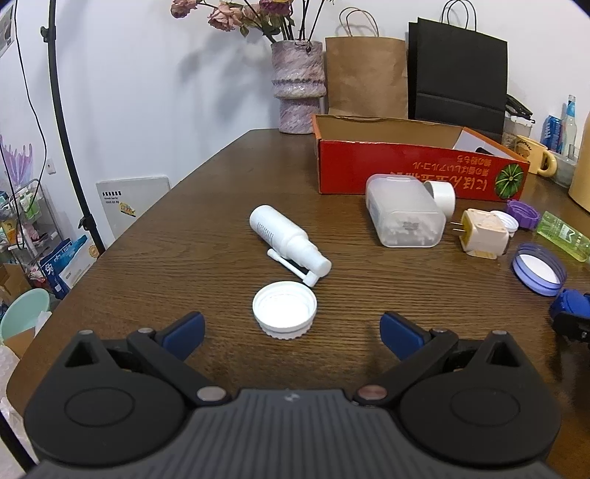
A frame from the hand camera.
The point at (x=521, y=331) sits 15.2cm from the camera.
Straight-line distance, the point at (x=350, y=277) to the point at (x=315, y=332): 6.1cm.
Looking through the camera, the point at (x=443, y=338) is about 8.7cm away.
